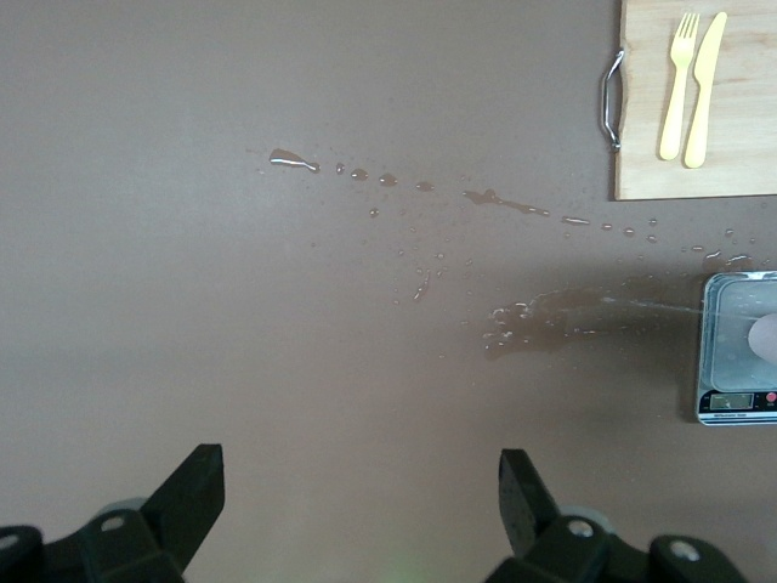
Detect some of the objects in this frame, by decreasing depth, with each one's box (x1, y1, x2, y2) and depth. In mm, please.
1. digital kitchen scale: [697, 272, 777, 425], 584 mm
2. wooden cutting board: [616, 0, 777, 200], 562 mm
3. yellow knife: [685, 12, 727, 169], 542 mm
4. yellow fork: [659, 13, 699, 160], 541 mm

